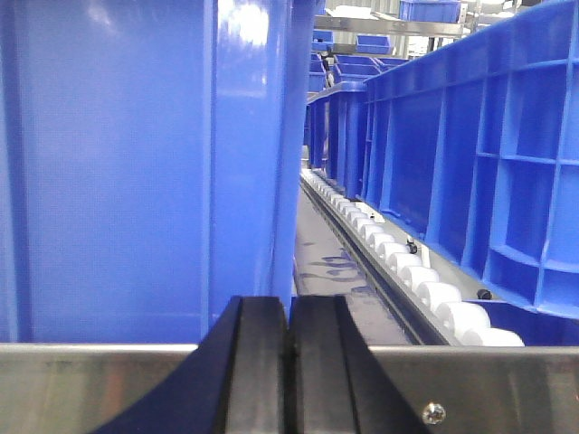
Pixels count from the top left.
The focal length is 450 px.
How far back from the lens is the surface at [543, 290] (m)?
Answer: 0.254 m
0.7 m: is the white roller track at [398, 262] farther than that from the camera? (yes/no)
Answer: no
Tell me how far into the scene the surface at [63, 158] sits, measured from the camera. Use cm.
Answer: 18.3 cm
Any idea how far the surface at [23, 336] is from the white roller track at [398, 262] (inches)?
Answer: 12.8 in
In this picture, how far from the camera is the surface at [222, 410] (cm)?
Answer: 6.9 cm
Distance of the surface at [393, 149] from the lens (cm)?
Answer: 46.2 cm
